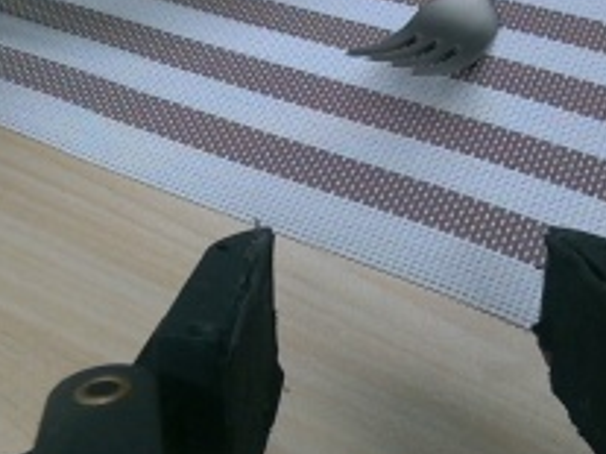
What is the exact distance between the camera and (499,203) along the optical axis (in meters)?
0.148

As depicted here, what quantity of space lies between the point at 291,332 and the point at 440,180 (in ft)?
0.169

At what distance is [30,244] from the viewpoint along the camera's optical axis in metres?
0.165

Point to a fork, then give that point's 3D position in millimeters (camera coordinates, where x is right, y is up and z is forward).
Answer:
[458, 16], at (44, 59, 176)

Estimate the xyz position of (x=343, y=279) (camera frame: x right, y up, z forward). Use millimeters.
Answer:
(10, -12, 145)

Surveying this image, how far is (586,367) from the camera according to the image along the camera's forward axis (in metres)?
0.075

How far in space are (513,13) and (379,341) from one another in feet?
0.343

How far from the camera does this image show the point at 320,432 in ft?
0.423

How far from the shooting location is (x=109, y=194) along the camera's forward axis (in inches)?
6.64

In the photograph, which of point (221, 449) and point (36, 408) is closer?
point (221, 449)

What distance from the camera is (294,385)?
13.5cm

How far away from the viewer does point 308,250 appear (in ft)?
0.493

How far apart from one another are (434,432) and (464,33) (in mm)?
106

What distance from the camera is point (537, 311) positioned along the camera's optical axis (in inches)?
5.24

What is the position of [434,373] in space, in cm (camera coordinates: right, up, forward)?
(2.8, -3.1, 13.1)

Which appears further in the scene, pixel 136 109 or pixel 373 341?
pixel 136 109

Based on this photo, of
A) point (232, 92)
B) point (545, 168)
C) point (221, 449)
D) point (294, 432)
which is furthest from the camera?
point (232, 92)
